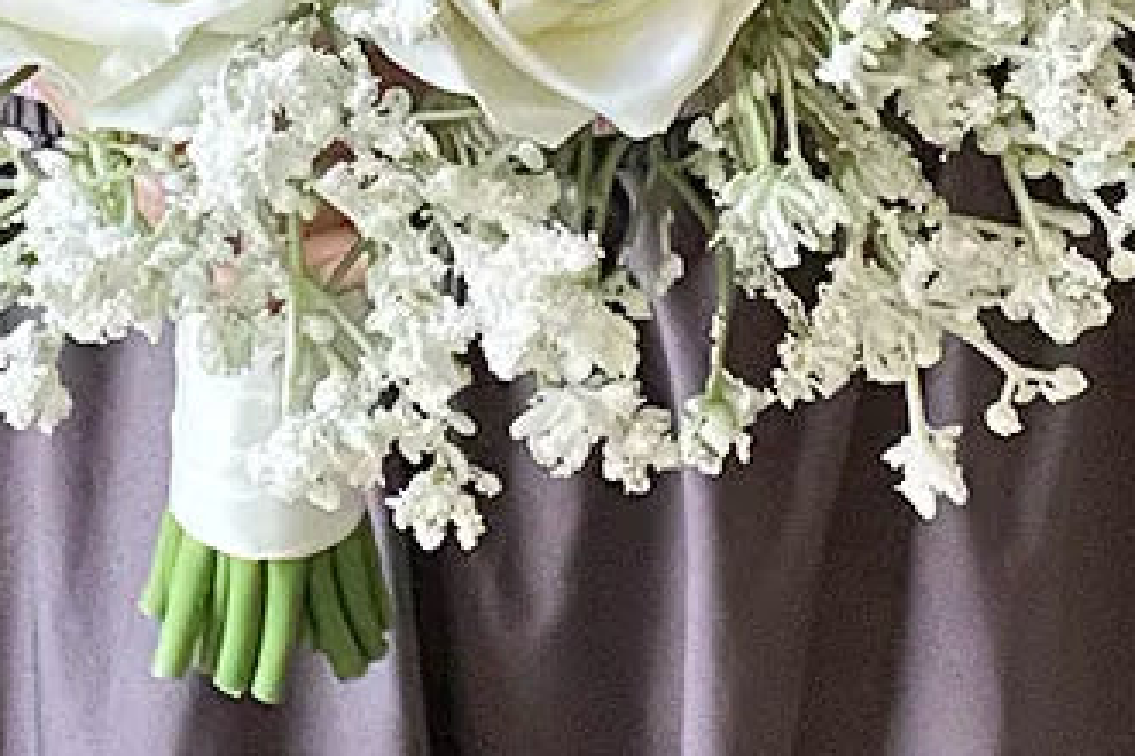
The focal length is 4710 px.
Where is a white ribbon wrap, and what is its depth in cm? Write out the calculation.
Location: (221, 458)
Edges: (177, 324), (287, 554)
Apparent size = √((287 - 177)² + (554 - 324)²) = 255 px
True size ≈ 4.2 cm
Distance = focal length · true size / apparent size = 4710 · 4.2 / 255 = 77.6 cm
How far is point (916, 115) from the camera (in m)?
0.68
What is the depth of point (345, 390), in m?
0.69
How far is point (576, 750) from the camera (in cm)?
92.4
